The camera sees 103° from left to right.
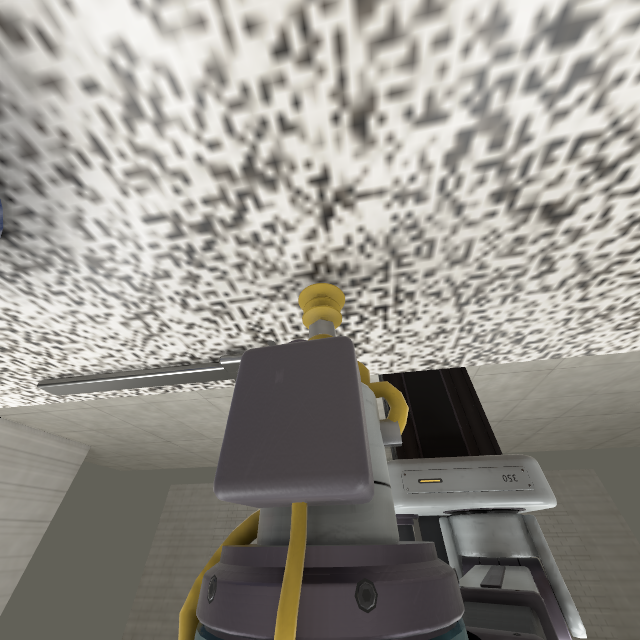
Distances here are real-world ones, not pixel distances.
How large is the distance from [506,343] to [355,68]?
7.90 inches

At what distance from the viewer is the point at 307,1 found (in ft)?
0.231

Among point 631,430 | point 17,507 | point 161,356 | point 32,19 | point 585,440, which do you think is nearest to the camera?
point 32,19

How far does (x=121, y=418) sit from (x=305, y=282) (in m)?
3.607

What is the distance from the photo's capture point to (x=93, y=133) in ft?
0.305

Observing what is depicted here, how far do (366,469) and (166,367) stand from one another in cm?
21.9

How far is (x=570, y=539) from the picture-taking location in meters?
4.478

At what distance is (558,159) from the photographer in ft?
0.329

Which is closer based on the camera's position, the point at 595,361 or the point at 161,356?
the point at 161,356

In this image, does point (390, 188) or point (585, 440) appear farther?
point (585, 440)

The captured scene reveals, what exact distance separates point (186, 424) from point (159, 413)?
376 millimetres

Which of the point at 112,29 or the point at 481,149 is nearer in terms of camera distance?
the point at 112,29

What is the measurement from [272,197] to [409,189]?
59 mm

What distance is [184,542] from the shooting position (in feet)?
17.806

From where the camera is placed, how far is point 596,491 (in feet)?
15.798

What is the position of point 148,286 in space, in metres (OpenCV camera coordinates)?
(-0.101, -0.020, 0.149)

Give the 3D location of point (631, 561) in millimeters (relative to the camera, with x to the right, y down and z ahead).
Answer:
(5146, 3990, 4201)

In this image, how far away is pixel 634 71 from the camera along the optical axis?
81 mm

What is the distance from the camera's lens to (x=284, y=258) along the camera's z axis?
135 millimetres

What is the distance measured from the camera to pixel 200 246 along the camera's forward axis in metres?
0.129

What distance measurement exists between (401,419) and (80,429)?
4.372 meters

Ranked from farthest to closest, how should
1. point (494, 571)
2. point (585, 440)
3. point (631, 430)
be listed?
point (585, 440) > point (631, 430) > point (494, 571)

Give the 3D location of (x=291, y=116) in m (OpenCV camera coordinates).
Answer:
(-0.010, -0.072, 0.090)
